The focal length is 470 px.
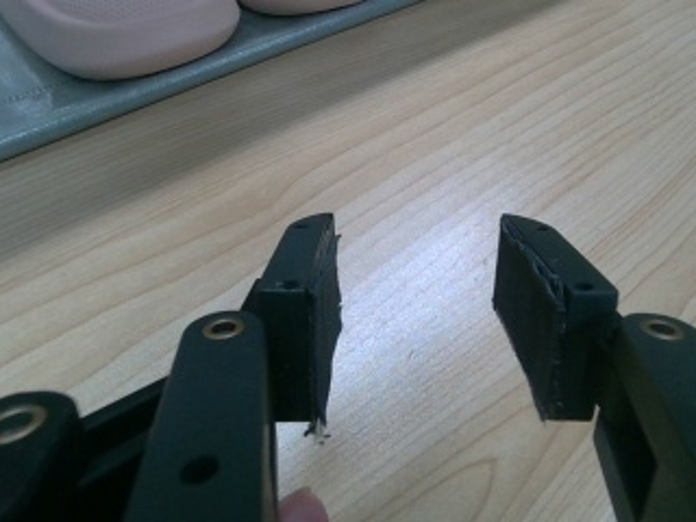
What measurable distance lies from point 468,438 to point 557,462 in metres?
0.029

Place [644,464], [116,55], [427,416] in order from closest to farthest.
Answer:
[644,464] → [427,416] → [116,55]

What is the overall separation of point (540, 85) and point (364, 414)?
19.4 cm

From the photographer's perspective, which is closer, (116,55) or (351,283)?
(351,283)

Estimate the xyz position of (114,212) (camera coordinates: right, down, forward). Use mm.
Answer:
(-87, -18, 184)

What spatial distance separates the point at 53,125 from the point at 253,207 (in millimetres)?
88

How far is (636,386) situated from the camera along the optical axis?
63 mm

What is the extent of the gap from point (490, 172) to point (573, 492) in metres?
0.130

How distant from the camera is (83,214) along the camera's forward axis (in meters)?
0.183

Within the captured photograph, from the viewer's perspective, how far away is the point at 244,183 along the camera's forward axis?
0.641 ft

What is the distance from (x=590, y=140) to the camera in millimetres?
222

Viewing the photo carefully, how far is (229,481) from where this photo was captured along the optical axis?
51 millimetres

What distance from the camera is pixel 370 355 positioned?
0.525 feet

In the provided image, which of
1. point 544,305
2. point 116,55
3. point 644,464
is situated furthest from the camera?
point 116,55

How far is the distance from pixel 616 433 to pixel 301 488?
9.6 centimetres

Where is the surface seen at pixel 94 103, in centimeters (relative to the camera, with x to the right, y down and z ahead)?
(-10.5, -6.6, 20.5)

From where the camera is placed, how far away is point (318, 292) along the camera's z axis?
0.086 meters

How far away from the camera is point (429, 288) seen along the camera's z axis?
17.4cm

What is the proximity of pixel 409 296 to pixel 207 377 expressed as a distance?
11.4 cm

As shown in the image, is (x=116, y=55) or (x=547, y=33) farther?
(x=547, y=33)

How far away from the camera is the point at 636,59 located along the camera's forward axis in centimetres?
26.0

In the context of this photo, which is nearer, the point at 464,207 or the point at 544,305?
the point at 544,305

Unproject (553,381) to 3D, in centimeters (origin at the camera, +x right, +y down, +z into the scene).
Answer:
(3.6, 2.1, 8.0)
